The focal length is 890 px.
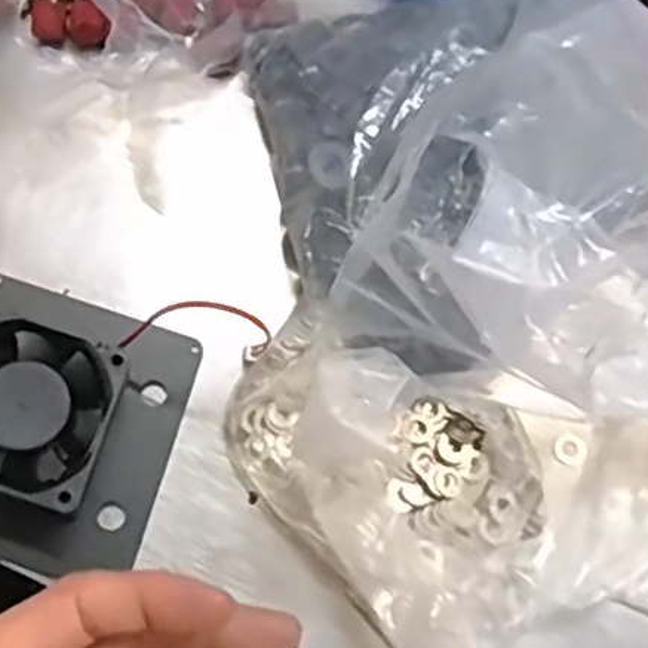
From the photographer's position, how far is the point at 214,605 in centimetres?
25.8

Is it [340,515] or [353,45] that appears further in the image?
[353,45]

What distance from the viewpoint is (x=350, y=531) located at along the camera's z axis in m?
0.33

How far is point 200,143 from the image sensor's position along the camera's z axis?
391 millimetres

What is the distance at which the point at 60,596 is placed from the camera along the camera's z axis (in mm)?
254

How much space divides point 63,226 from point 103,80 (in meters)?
0.07

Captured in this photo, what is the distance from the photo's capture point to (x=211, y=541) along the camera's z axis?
1.083ft

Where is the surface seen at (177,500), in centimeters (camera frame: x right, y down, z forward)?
(-5.6, 6.5, 33.5)

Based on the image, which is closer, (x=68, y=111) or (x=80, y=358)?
(x=80, y=358)

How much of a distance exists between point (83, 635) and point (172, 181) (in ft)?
0.65

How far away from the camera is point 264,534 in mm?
336

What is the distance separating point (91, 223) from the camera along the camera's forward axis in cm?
37.6

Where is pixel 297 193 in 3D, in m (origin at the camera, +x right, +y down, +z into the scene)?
(-0.012, -0.053, 0.355)

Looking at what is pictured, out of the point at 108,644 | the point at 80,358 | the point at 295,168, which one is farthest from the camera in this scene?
the point at 295,168

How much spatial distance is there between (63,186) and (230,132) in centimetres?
7.8

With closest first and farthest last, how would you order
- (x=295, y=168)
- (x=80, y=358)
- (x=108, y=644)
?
(x=108, y=644) < (x=80, y=358) < (x=295, y=168)

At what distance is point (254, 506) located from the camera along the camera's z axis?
1.113ft

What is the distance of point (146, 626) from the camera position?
260 mm

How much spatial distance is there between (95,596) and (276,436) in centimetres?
10.2

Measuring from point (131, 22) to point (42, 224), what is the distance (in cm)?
9.7

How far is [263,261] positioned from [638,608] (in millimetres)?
196

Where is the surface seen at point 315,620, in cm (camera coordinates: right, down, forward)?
(-0.5, 10.6, 33.1)
